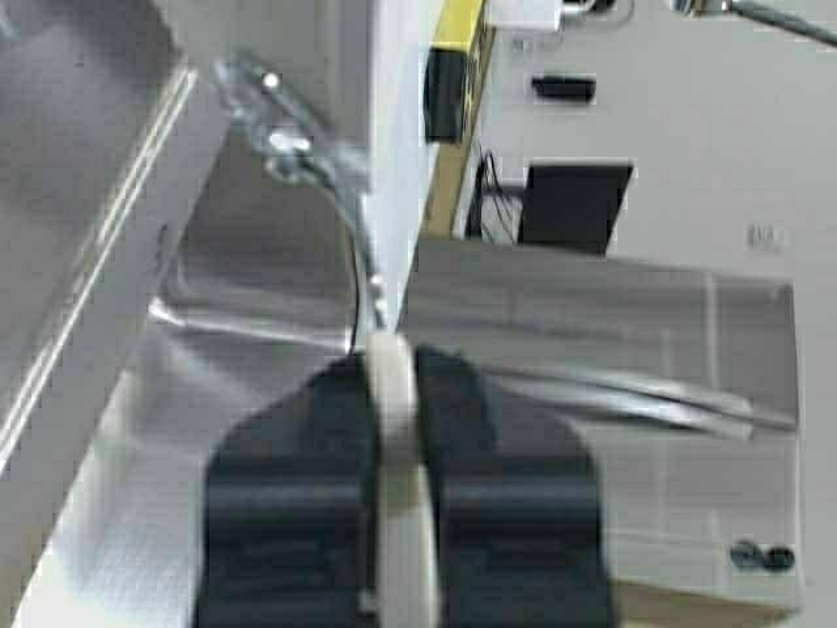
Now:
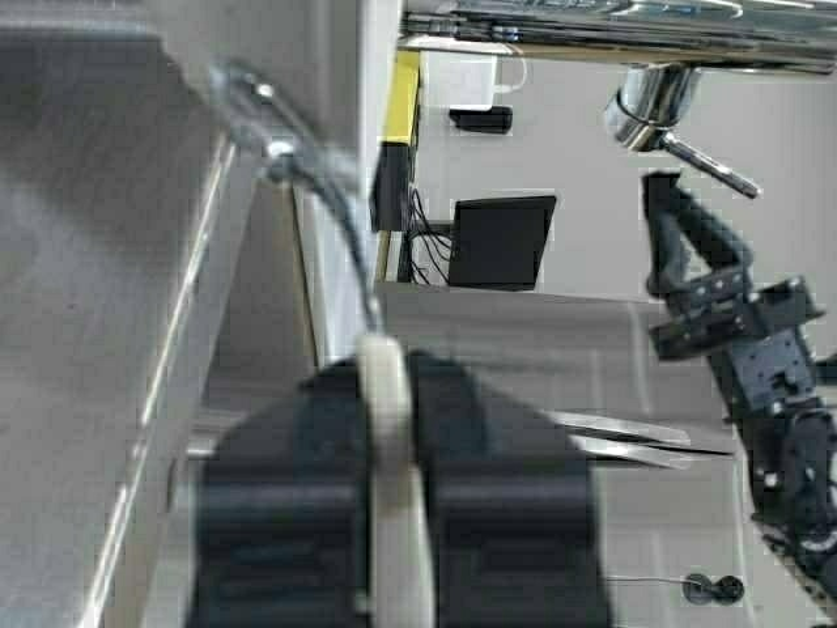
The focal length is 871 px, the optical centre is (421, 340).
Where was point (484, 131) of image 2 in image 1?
[566, 99]
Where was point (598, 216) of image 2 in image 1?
[677, 188]
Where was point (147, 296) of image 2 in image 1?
[140, 89]
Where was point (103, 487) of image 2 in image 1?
[74, 253]
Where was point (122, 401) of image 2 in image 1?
[103, 179]
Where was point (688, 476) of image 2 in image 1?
[745, 450]
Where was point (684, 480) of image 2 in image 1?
[740, 454]
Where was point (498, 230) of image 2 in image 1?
[572, 193]
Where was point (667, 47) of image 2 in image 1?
out of view
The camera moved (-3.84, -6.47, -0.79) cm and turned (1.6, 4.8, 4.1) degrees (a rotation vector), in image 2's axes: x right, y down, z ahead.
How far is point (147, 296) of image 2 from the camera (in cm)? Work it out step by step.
Same point in image 1: (140, 89)
Lens distortion: small
Corrected for the turn = (140, 89) rotated by (-1.6, -4.8, -4.1) degrees = (42, 131)
Parallax in y = 131 − 296 = -165 px
Pixels from centre = 131 − 340 = -209 px
Depth = (focal length × move down − pixels from centre × move ahead) ÷ parallax = (871 × (-6.47) − (-209) × (-0.79)) ÷ (-165) = (-5635.37 − 165.11) ÷ (-165) = -5800.48 ÷ (-165) = 35.2 cm
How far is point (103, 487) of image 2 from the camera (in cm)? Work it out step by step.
Same point in image 1: (74, 253)
Lens distortion: small
Corrected for the turn = (74, 253) rotated by (-1.6, -4.8, -4.1) degrees = (-18, 303)
Parallax in y = 303 − 487 = -184 px
Pixels from centre = 303 − 340 = -37 px
Depth = (focal length × move down − pixels from centre × move ahead) ÷ parallax = (871 × (-6.47) − (-37) × (-0.79)) ÷ (-184) = (-5635.37 − 29.23) ÷ (-184) = -5664.6 ÷ (-184) = 30.8 cm
